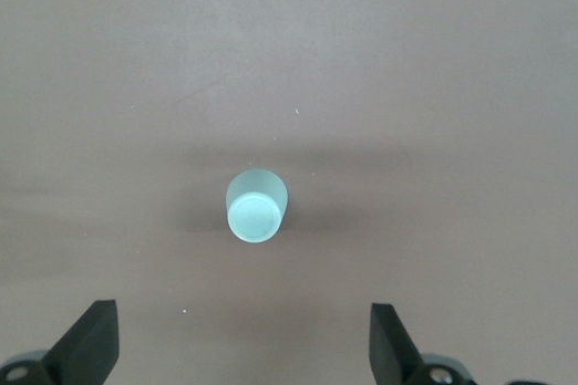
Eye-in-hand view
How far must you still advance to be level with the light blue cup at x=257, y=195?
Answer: 28.3 cm
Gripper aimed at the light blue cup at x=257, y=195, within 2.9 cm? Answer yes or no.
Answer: yes
